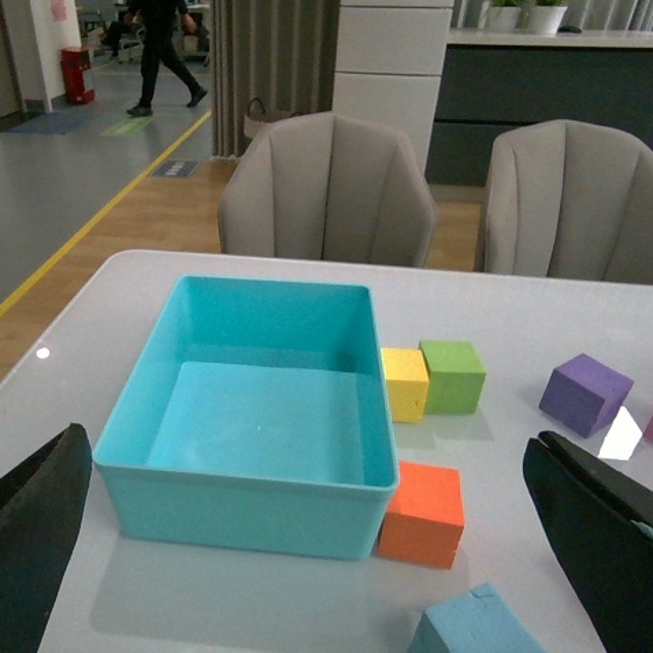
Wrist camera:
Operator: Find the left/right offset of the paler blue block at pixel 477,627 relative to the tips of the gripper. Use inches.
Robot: Best guess: 5.5 inches right.
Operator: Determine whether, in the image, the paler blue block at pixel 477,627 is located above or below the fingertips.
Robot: In the image, the paler blue block at pixel 477,627 is below the fingertips.
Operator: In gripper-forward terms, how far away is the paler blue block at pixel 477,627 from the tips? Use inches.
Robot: About 5.3 inches.
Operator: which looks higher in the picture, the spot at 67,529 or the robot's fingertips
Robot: In the picture, the robot's fingertips appear higher than the spot at 67,529.
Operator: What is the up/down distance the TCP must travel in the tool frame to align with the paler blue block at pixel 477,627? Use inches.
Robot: Roughly 11.0 inches down.
